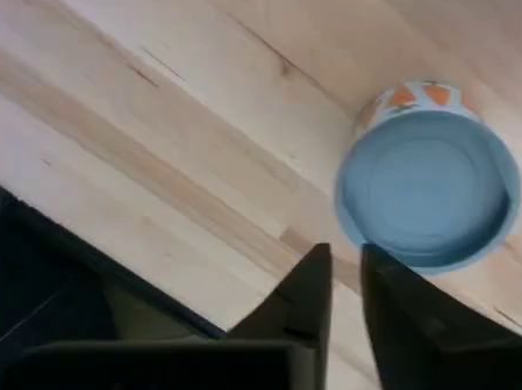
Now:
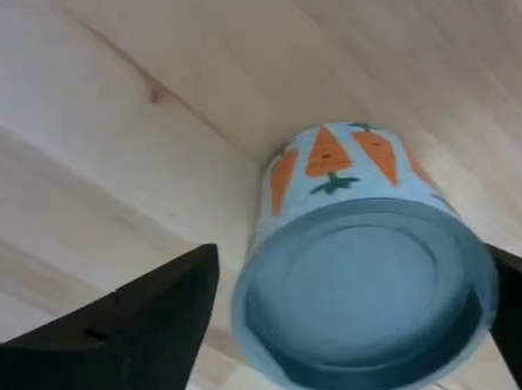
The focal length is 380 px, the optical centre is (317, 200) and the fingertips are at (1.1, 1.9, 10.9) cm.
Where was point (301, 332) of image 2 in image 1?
[379, 221]
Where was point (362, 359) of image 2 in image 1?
[425, 245]
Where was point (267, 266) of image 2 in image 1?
[355, 166]
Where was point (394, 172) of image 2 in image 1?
[445, 102]
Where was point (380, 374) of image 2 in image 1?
[439, 257]
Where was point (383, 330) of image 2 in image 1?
[440, 222]
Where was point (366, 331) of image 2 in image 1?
[428, 223]
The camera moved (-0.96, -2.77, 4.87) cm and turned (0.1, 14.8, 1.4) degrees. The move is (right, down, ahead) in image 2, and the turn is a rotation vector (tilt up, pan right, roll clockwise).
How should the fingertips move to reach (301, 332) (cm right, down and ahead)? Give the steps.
Same point in image 1: (379, 221)
Lens distortion: small
Without the rotation = (379, 221) rotated by (-0.1, -14.8, -1.4) degrees = (281, 221)
Disparity in y = 221 − 332 = -111 px
Pixels from centre = 221 − 200 = 21 px
Depth = (focal length × move down − pixels from centre × move ahead) ÷ disparity = (380 × (-2.77) − 21 × 4.87) ÷ (-111) = (-1052.6 − 102.27) ÷ (-111) = -1154.87 ÷ (-111) = 10.4 cm
Right of the camera = (x − centre x) × depth ÷ focal length = (301 − 317) × 10.4 ÷ 380 = -0.4 cm
Down from the camera = (y − centre y) × depth ÷ focal length = (332 − 200) × 10.4 ÷ 380 = 3.6 cm
Offset = (right, down, depth) − fingertips = (-0.4, 3.6, 10.4) − (1.1, 1.9, 10.9) = (-1.5, 1.7, -0.5) cm
Would closing now pinch that exact spot? maybe
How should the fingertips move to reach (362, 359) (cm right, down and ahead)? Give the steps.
Same point in image 1: (425, 245)
Lens distortion: small
Without the rotation = (425, 245) rotated by (-0.1, -14.8, -1.4) degrees = (325, 243)
Disparity in y = 243 − 359 = -116 px
Pixels from centre = 243 − 200 = 43 px
Depth = (focal length × move down − pixels from centre × move ahead) ÷ disparity = (380 × (-2.77) − 43 × 4.87) ÷ (-116) = (-1052.6 − 209.41) ÷ (-116) = -1262.01 ÷ (-116) = 10.9 cm
Right of the camera = (x − centre x) × depth ÷ focal length = (362 − 317) × 10.9 ÷ 380 = 1.3 cm
Down from the camera = (y − centre y) × depth ÷ focal length = (359 − 200) × 10.9 ÷ 380 = 4.6 cm
Offset = (right, down, depth) − fingertips = (1.3, 4.6, 10.9) − (1.1, 1.9, 10.9) = (0.2, 2.7, 0.0) cm
Would closing now pinch that exact spot? no
